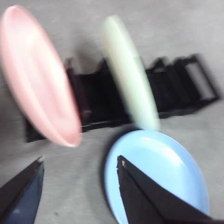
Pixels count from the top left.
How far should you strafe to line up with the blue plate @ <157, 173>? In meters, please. right: 0.143
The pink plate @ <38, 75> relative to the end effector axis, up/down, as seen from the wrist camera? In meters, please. up: 0.016
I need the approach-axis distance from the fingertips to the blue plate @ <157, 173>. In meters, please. 0.231
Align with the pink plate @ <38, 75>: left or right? left
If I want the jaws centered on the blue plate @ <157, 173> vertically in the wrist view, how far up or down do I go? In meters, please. down: 0.178
